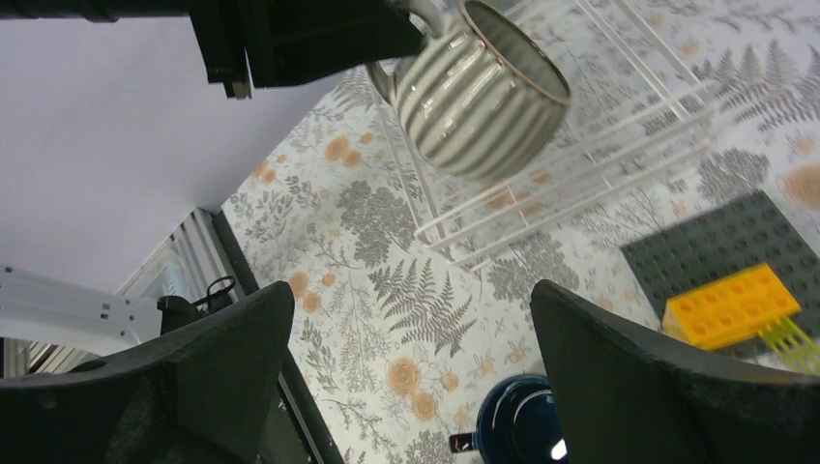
1. An arm moving in from the image's right side grabs the first object it reaches horizontally. Which is it, the yellow block at <718, 314> or the ribbed grey-white ceramic mug at <477, 94>? Format: JSON
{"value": "the yellow block"}
2. Once the image is turned upside down by a half-turn rotation, is the yellow block at <718, 314> on the left or right of the ribbed grey-white ceramic mug at <477, 94>? Format: JSON
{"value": "left"}
3. Taking image rows numbered from the bottom, is the row of the yellow block at <718, 314> minus the row of the ribbed grey-white ceramic mug at <477, 94> negative or positive? Format: JSON
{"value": "negative"}
4. If this photo were mirrored horizontally, on which side of the gripper would the navy mug at <516, 437> appear, right or left? Format: JSON
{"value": "left"}
5. Suppose a leash fixed at the camera lets a toy go as far as the navy mug at <516, 437> at most. Could the toy get to the ribbed grey-white ceramic mug at <477, 94>? Format: JSON
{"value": "yes"}
6. Cropping in from just one edge, from which edge, top or bottom, would the yellow block at <718, 314> survive longer than the ribbed grey-white ceramic mug at <477, 94>? Format: JSON
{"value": "top"}
